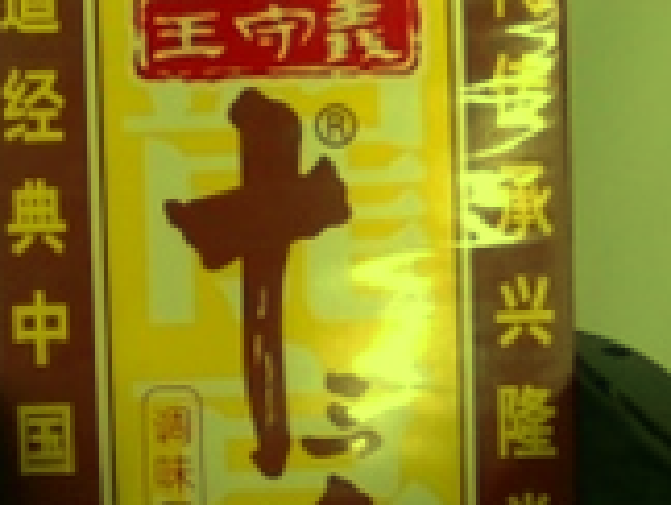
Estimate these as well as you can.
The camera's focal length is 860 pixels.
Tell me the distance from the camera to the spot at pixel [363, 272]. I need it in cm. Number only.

7.7

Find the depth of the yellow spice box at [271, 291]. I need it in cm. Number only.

7.5

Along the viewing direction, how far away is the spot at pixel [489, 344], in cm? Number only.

7.9

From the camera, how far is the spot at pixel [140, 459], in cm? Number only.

7.3

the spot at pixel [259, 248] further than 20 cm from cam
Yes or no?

No

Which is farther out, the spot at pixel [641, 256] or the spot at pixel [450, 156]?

spot at pixel [641, 256]

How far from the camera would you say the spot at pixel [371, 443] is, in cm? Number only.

7.6

